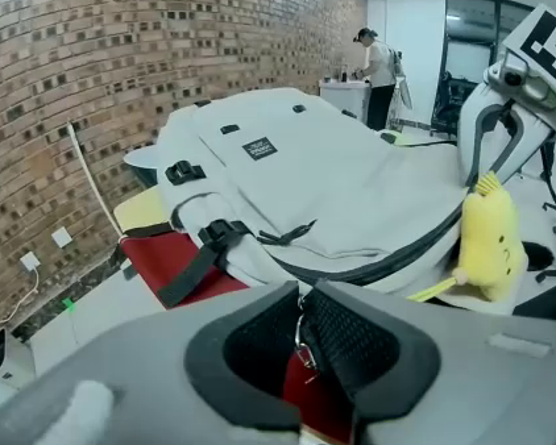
Euclidean the surface at (178, 171)–the surface at (261, 249): 6.0 inches
closer to viewer the surface at (261, 249) vs the surface at (237, 120): the surface at (261, 249)
point-to-point distance the surface at (250, 253)–the surface at (353, 198): 5.2 inches
